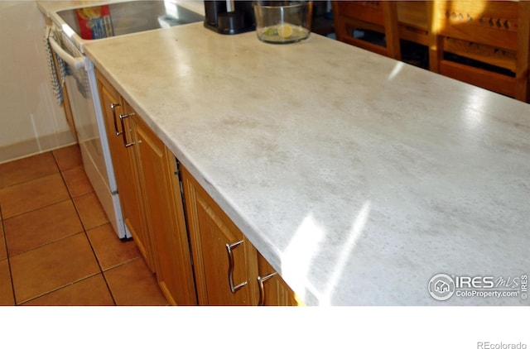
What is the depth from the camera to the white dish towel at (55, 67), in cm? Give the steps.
Edge pixels: (47, 26), (61, 105)
Actual size across the view ≈ 37.4 cm
Size in pixels = √((61 − 47)² + (105 − 26)²) = 80 px
Focal length ≈ 520 px
Distance from the camera = focal length × actual size ÷ size in pixels = 520 × 37.4 ÷ 80 = 243.1 cm
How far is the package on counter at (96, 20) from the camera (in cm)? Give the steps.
Edge pixels: (77, 25), (111, 19)
Actual size across the view ≈ 14.8 cm
Size in pixels = √((111 − 77)² + (25 − 19)²) = 35 px
Distance from the camera = focal length × actual size ÷ size in pixels = 520 × 14.8 ÷ 35 = 219.9 cm
